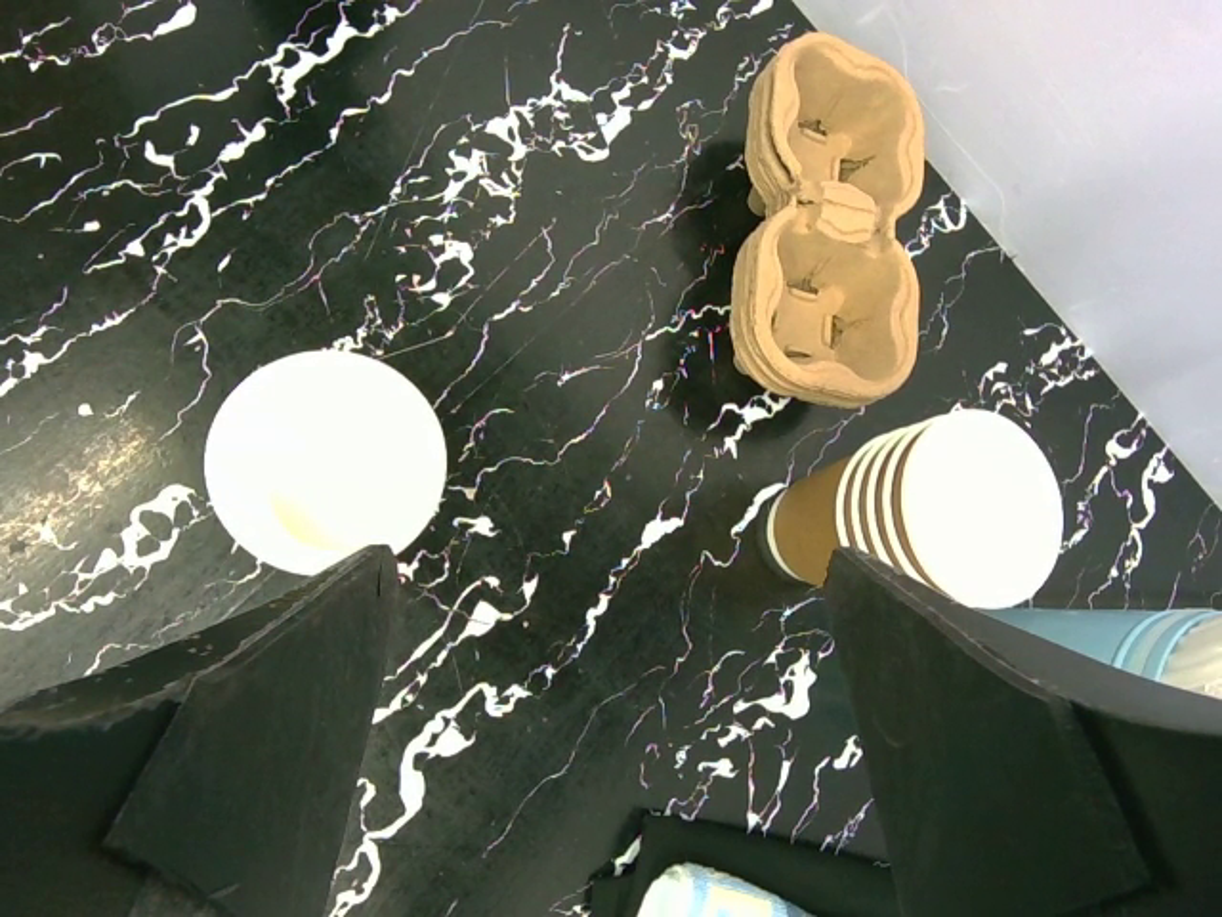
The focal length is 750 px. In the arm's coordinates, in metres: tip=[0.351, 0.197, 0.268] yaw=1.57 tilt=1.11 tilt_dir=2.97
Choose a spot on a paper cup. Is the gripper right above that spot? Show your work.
Paper cup: pixel (325, 453)
Going straight down, the gripper lands at: (456, 604)
Gap right in the image ≈ -0.064 m
Gap up in the image ≈ 0.055 m
Image right, in the arm's axes = (cos(yaw), sin(yaw)) = (cos(1.57), sin(1.57)) = (0.001, 1.000)
Image up, in the arm's axes = (-sin(yaw), cos(yaw)) = (-1.000, 0.001)
Move = gap right * image right + gap up * image up = -0.064 * (0.001, 1.000) + 0.055 * (-1.000, 0.001) = (-0.055, -0.064) m
Target = tip + move = (0.351, 0.197) + (-0.055, -0.064) = (0.296, 0.133) m
Distance to move = sqrt((-0.055)^2 + (-0.064)^2) = 0.084 m
Lined up (within 0.02 m)? 0.084 >= 0.02, so no
